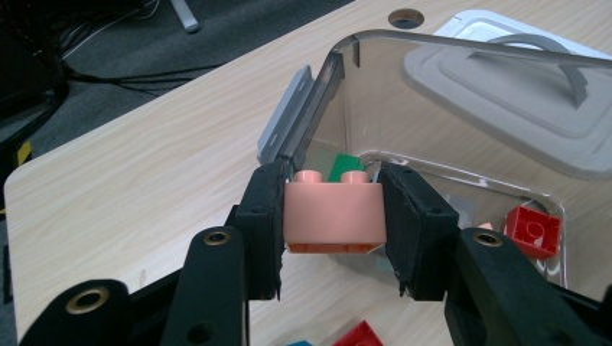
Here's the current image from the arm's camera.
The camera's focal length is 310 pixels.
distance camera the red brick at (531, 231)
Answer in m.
0.251
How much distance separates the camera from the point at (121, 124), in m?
0.395
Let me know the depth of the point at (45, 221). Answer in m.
0.332
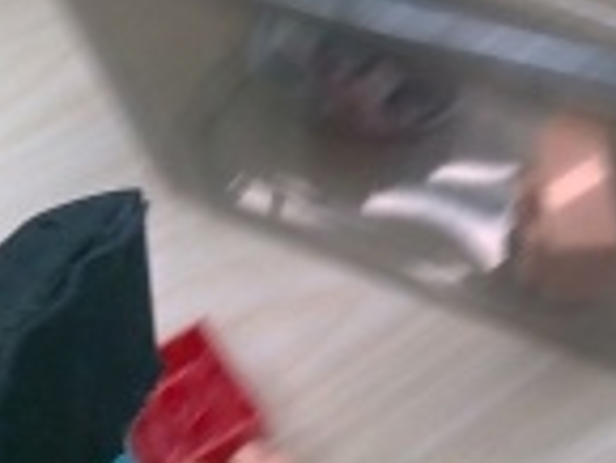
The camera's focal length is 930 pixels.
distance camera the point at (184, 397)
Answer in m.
0.238
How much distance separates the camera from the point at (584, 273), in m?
0.229
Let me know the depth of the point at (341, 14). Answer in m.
0.155
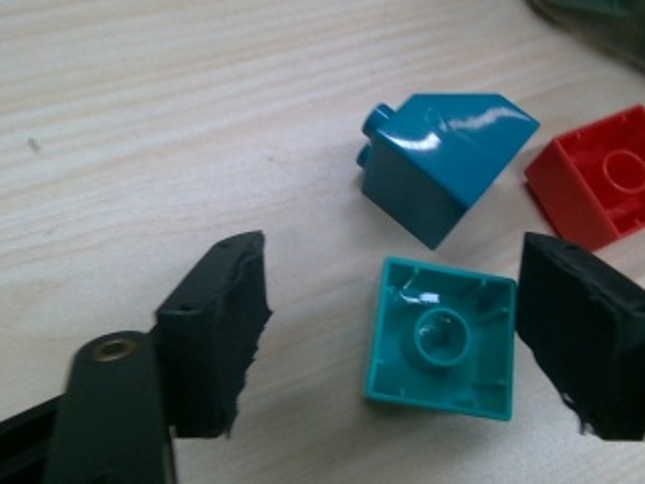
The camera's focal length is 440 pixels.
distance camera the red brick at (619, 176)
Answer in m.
0.117
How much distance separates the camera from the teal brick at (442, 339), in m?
0.103
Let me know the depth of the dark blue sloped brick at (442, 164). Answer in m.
0.100
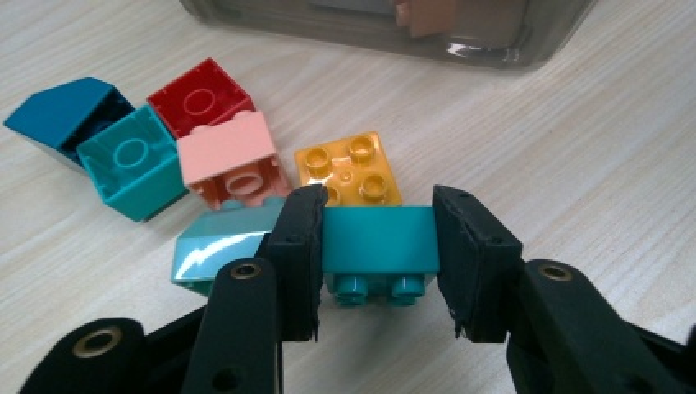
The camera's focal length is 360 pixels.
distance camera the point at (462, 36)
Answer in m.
0.167
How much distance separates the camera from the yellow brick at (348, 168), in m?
0.127
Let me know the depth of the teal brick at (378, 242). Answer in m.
0.091
